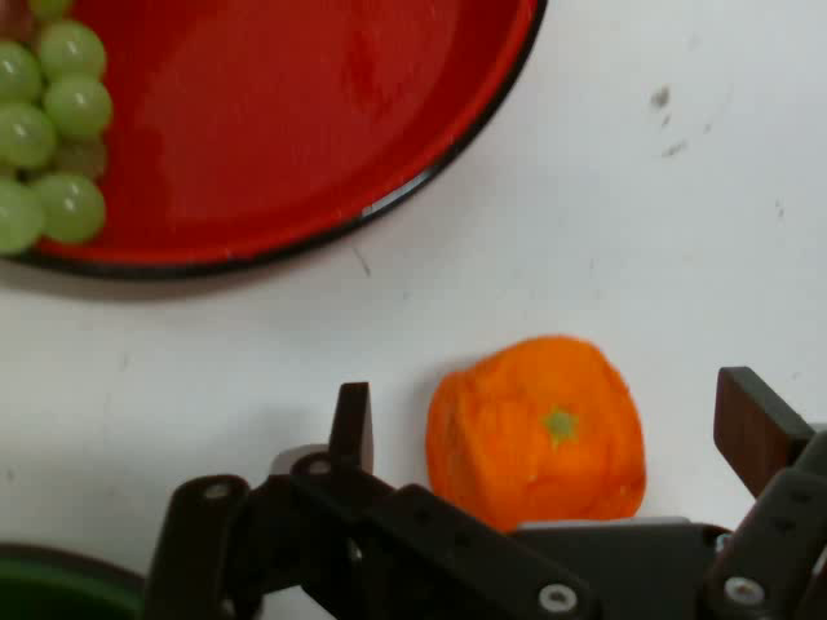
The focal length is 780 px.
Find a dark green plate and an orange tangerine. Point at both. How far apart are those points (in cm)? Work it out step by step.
Dark green plate: pixel (52, 593), depth ~ 18.8 cm
Orange tangerine: pixel (542, 430), depth ~ 18.1 cm
Difference across the image ~ 12.2 cm
Depth difference = 18.8 - 18.1 = 0.7 cm
Distance = sqrt(difference across the image**2 + depth difference**2) = sqrt(12.2**2 + 0.7**2) = 12.2 cm
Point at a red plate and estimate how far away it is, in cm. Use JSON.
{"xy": [312, 116], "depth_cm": 24.7}
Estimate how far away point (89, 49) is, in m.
0.224
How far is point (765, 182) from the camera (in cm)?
25.1
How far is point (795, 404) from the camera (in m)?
0.229
